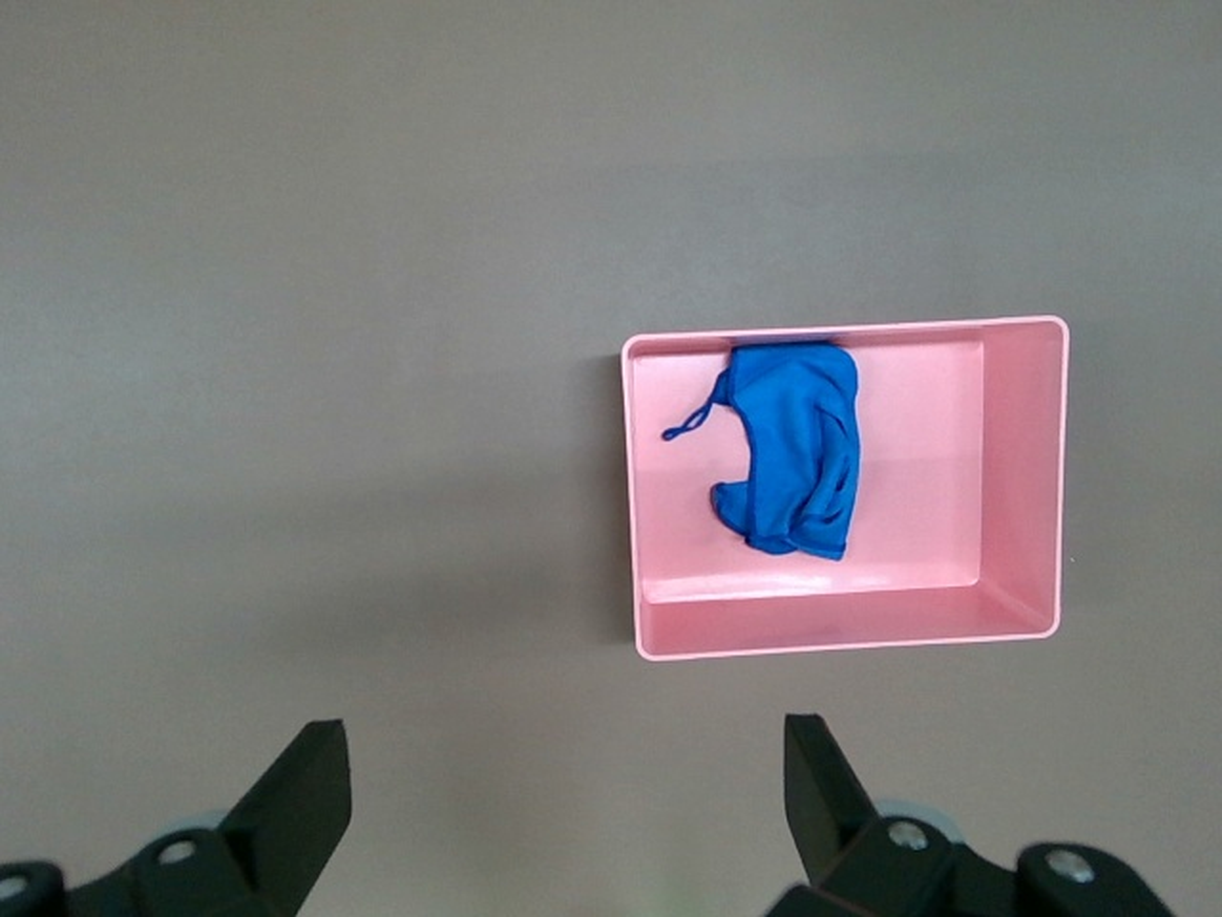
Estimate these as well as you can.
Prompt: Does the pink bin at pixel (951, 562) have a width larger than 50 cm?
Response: no

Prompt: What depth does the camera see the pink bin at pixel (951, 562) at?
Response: The pink bin at pixel (951, 562) sits about 0.656 m away.

